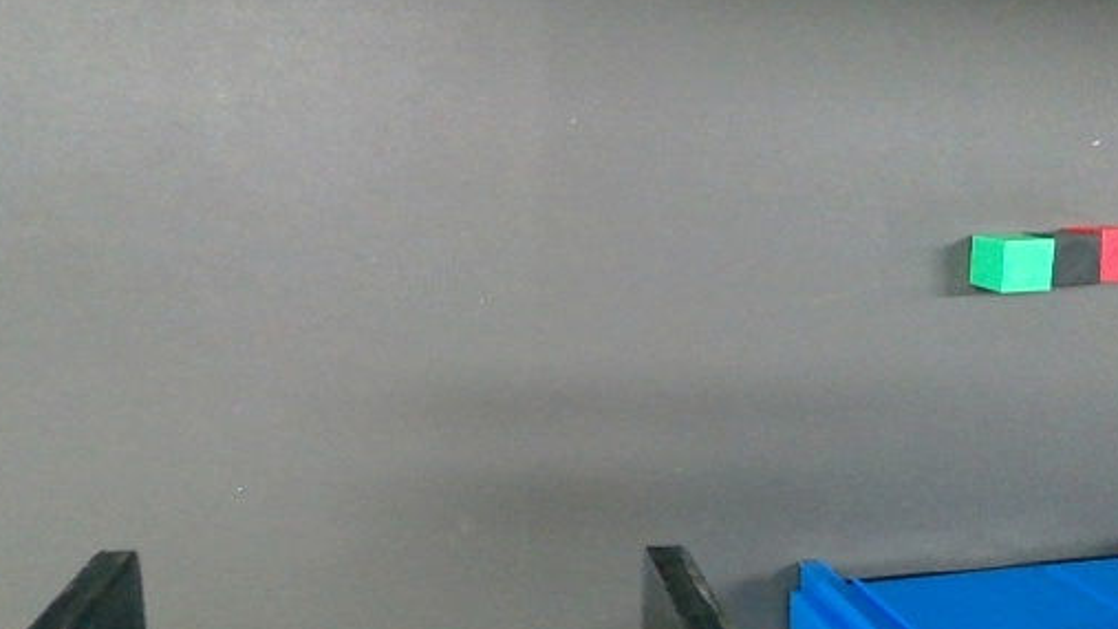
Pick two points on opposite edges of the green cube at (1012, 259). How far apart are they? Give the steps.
Actual size ≈ 3.9 cm
Edges: (1012, 235), (1012, 292)
Size in the image = 292 - 235 = 57 px
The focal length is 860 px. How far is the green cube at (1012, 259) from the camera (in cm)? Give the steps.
Distance = focal length × actual size / size in the image = 860 × 3.9 / 57 = 58.8 cm
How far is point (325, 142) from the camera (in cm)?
57.3
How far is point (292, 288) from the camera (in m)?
0.582
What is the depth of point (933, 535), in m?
0.628
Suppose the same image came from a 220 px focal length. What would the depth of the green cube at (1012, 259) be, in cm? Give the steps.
Distance = focal length × actual size / size in the image = 220 × 3.9 / 57 = 15.1 cm
